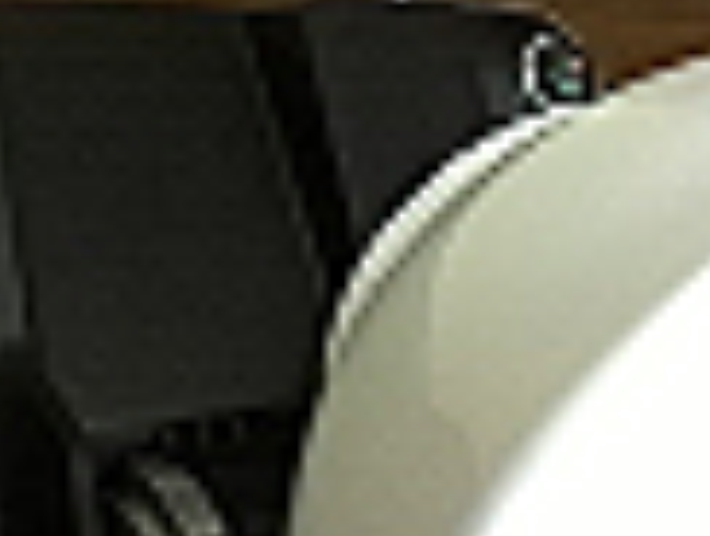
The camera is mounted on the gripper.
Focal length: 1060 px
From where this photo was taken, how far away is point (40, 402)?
42.4cm
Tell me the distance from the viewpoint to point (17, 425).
42.1cm
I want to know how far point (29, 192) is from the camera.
50.8cm
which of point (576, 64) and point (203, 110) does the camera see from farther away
point (576, 64)
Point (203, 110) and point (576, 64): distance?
25.4cm
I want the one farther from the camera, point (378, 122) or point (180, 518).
point (378, 122)
